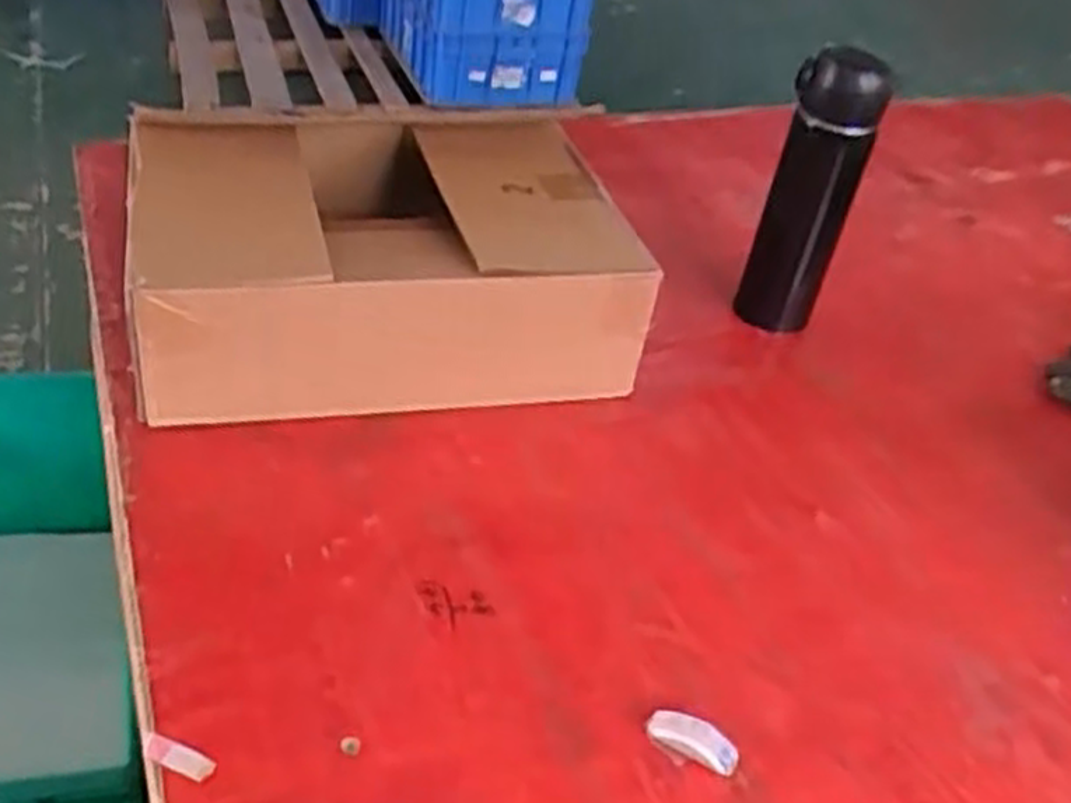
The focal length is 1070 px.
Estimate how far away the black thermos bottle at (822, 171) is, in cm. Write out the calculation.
Edge pixels: (858, 47), (758, 327)
Actual span ≈ 23.3 cm
Apparent span = sqrt((858 - 758)^2 + (327 - 47)^2) = 297 px
Depth = focal length * actual span / apparent span = 1070 * 23.3 / 297 = 83.9 cm
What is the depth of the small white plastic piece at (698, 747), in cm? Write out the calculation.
Edge pixels: (647, 719), (739, 763)
Actual span ≈ 5.1 cm
Apparent span = sqrt((739 - 647)^2 + (763 - 719)^2) = 102 px
Depth = focal length * actual span / apparent span = 1070 * 5.1 / 102 = 53.5 cm
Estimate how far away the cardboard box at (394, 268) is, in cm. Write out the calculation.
Edge pixels: (123, 275), (664, 275)
Actual span ≈ 40.0 cm
Apparent span = 664 - 123 = 541 px
Depth = focal length * actual span / apparent span = 1070 * 40.0 / 541 = 79.1 cm
